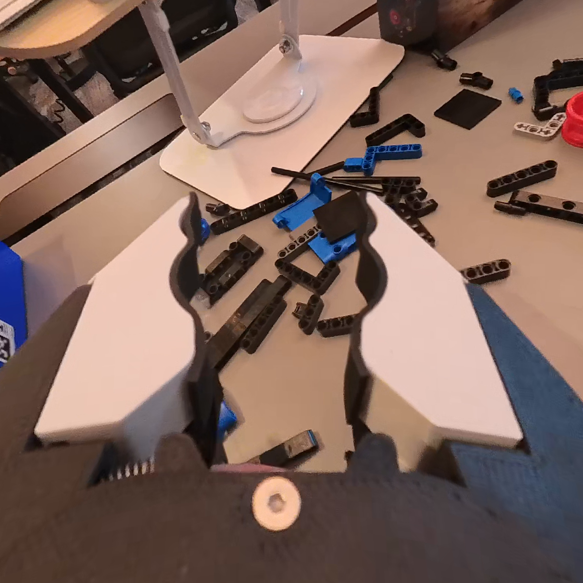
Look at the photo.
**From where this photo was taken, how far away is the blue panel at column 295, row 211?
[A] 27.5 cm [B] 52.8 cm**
[A] 27.5 cm

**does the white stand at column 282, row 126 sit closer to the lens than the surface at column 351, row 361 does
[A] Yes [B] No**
[B] No

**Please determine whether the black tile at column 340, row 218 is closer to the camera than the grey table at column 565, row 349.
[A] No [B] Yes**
[A] No

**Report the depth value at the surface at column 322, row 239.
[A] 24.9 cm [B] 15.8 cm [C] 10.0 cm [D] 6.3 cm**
[A] 24.9 cm

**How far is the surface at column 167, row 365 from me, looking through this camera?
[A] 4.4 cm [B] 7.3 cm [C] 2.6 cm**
[B] 7.3 cm

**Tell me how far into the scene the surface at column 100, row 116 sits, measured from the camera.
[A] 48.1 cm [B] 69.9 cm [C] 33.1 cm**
[A] 48.1 cm

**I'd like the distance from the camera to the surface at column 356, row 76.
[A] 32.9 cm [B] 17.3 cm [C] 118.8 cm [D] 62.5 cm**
[A] 32.9 cm

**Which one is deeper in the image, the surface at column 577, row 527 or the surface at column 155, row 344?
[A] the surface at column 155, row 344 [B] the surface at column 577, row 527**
[A] the surface at column 155, row 344

